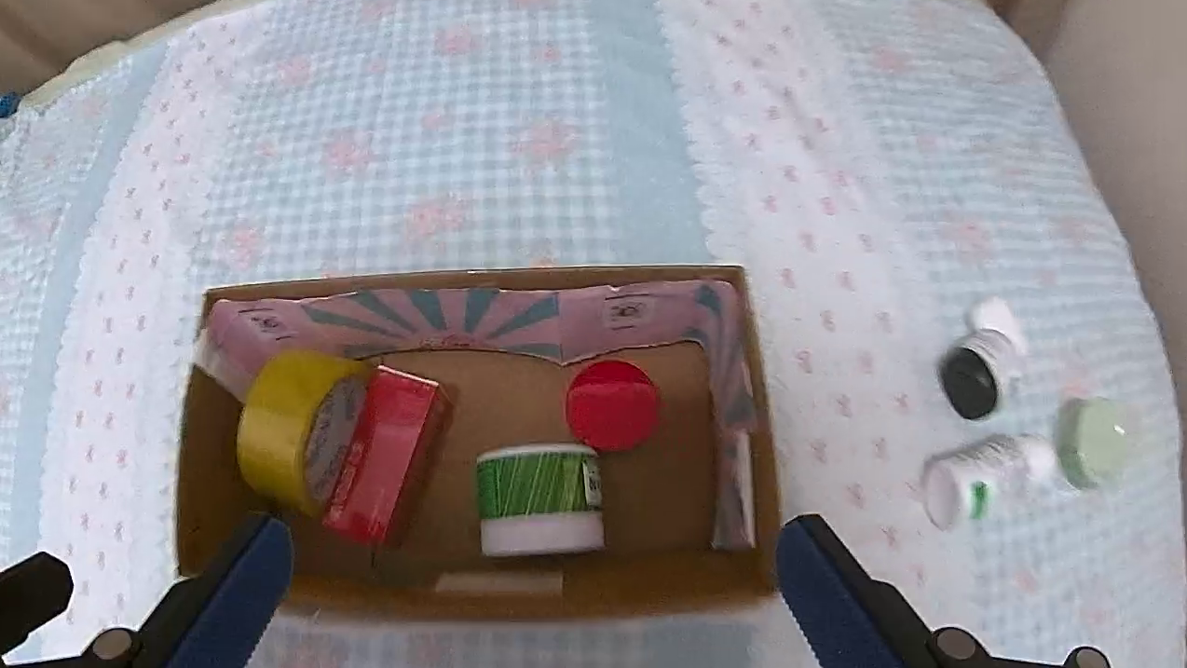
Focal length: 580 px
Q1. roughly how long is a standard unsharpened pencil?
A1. About 19 cm

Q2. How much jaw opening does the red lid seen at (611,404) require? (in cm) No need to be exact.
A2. approximately 5 cm

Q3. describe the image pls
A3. A gripper's view of an open cardboard box with a few small items in it, on patterned fabric with some small containers lying off to the right.

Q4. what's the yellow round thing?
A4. A roll of tape

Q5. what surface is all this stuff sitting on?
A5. It's on a light blue and white patterned fabric cover with pink flowers, like a bedspread.

